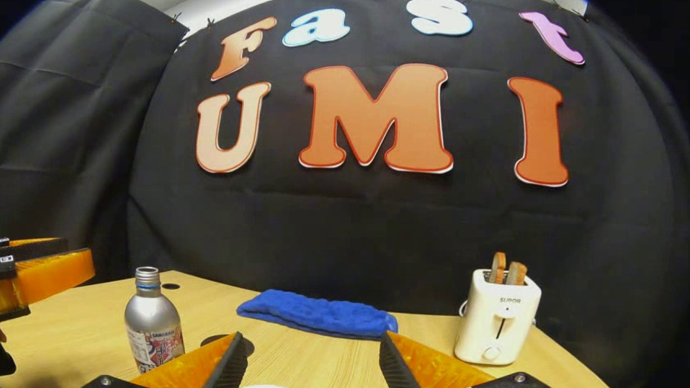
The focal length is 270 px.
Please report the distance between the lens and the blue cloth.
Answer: approx. 504 millimetres
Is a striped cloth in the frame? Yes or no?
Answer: no
